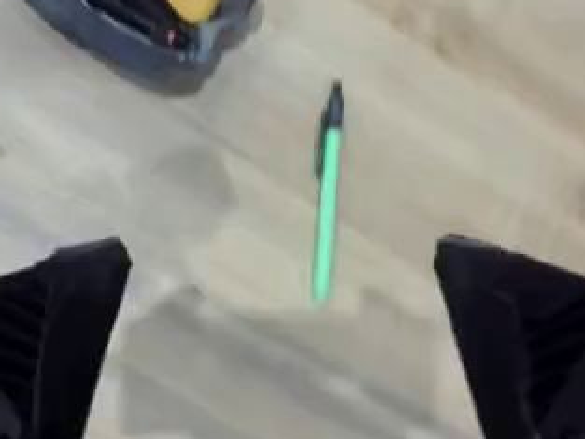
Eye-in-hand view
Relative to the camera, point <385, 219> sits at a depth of 45 cm.
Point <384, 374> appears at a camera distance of 44 cm.
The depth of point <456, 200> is 46 cm.
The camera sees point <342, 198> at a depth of 45 cm.
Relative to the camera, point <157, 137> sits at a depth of 43 cm.
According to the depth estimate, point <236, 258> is 43 cm from the camera.
